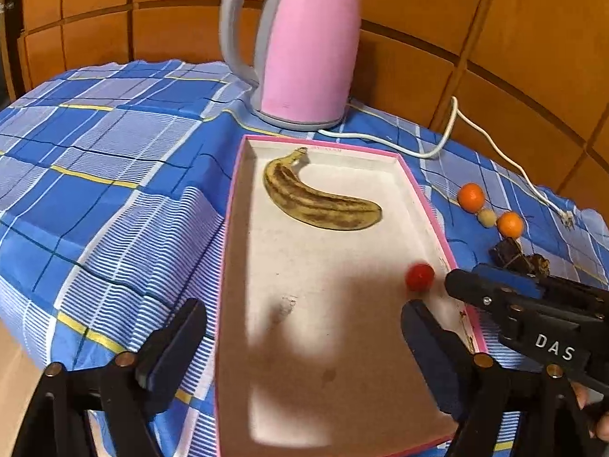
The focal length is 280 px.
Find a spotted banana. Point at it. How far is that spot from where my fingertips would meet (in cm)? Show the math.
Where the fingertips would meet: pixel (302, 296), depth ~ 13.1 cm
Spotted banana: pixel (317, 201), depth ~ 23.9 cm
Forward = object depth - fingertip depth = 23.9 - 13.1 = 10.8 cm
Right of the fingertips ~ 1.2 cm
Down from the fingertips ~ -5.3 cm
Distance = sqrt(forward**2 + right**2 + down**2) = sqrt(10.8**2 + 1.2**2 + (-5.3)**2) = 12.1 cm
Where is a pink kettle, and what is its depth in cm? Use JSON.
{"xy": [301, 41], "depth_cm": 28.3}
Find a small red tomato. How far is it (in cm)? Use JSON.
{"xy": [419, 277], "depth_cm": 21.0}
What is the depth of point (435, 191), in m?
0.328
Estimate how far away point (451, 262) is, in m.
0.218
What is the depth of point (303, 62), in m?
0.302
